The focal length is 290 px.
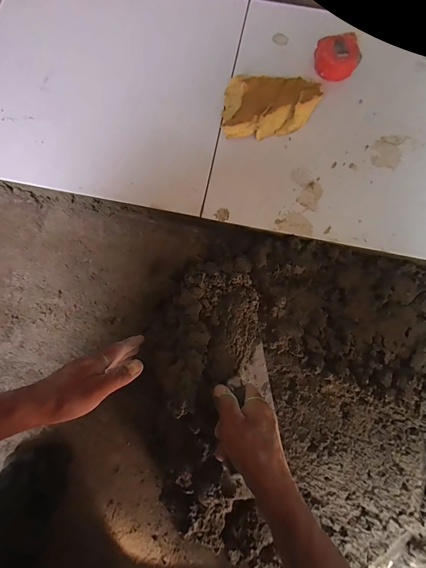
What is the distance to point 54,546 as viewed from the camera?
1.400 feet

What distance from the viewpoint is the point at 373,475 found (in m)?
0.41

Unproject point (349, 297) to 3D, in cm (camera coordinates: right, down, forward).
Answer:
(22.5, 2.2, 47.9)

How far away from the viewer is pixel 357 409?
0.43 m

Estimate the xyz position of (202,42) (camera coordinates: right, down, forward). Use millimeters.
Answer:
(-22, -508, 612)

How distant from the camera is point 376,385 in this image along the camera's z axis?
0.43 metres

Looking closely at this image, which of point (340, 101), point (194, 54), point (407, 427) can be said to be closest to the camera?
point (407, 427)

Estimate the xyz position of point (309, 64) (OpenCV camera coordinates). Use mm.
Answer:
(186, -423, 562)

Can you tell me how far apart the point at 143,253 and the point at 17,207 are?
0.827 ft

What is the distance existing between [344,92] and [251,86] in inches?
7.24

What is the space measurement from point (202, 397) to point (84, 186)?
18.57 inches

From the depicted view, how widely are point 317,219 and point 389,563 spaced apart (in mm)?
520

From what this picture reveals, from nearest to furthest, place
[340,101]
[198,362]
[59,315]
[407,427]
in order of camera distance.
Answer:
[198,362]
[407,427]
[59,315]
[340,101]

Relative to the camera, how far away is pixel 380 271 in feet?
1.64

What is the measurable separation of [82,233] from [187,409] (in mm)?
358

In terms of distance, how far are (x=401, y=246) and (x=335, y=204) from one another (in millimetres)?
129

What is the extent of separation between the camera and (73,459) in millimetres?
448

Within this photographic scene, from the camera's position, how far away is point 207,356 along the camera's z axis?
39.8 cm

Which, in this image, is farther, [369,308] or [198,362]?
[369,308]

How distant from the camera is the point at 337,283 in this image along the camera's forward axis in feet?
1.61

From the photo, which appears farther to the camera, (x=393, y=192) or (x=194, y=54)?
(x=194, y=54)

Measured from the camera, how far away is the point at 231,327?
417 millimetres

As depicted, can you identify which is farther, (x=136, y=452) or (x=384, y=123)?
(x=384, y=123)
